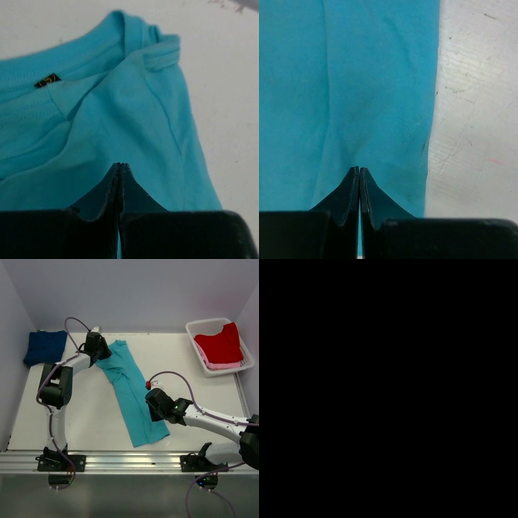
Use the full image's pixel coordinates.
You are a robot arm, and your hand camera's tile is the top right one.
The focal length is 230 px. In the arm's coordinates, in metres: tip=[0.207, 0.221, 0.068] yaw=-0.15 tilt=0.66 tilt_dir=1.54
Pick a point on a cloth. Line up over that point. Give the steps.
Cloth: pixel (328, 88)
Where the gripper would land: (366, 152)
Offset right in the picture: about -0.030 m
Offset up in the picture: about 0.054 m
Picture right, in the arm's axes = (cos(yaw), sin(yaw)) = (cos(-0.15), sin(-0.15)) = (0.989, -0.149)
Picture up, in the arm's axes = (-sin(yaw), cos(yaw)) = (0.149, 0.989)
Move = offset right * picture right + offset up * picture up = -0.030 * (0.989, -0.149) + 0.054 * (0.149, 0.989) = (-0.022, 0.058) m
Target = tip + move = (0.207, 0.221) + (-0.022, 0.058) = (0.185, 0.279) m
Distance to move = sqrt((-0.022)^2 + 0.058^2) = 0.062 m
Lined up to begin with (within 0.02 m)? 0.062 >= 0.02, so no
